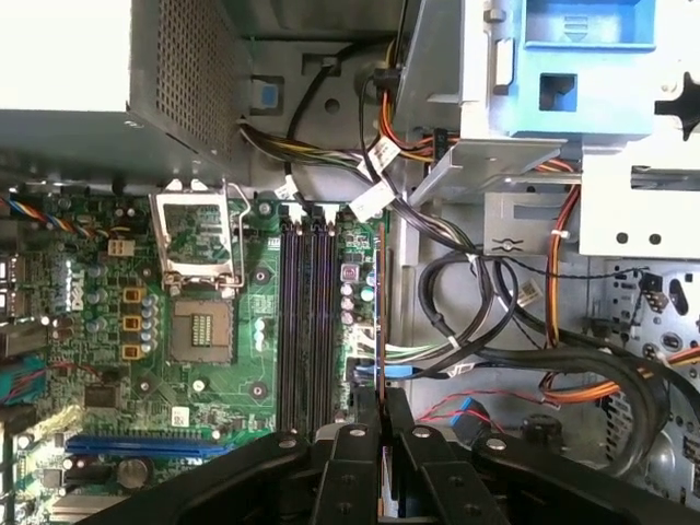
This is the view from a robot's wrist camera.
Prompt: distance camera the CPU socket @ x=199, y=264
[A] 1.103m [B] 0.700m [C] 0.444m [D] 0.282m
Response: [D] 0.282m

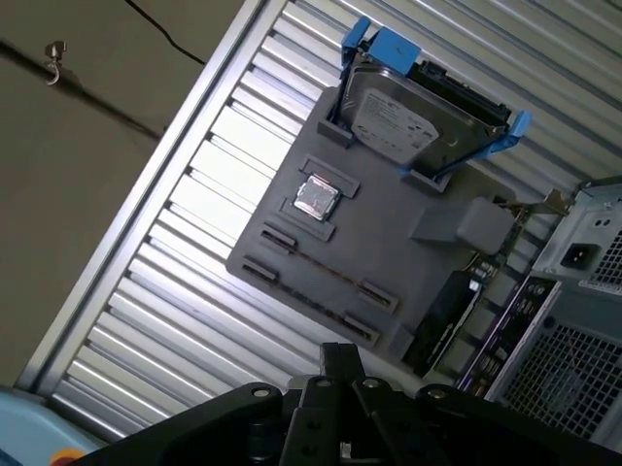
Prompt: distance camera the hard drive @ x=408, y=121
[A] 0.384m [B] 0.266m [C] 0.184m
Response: [B] 0.266m

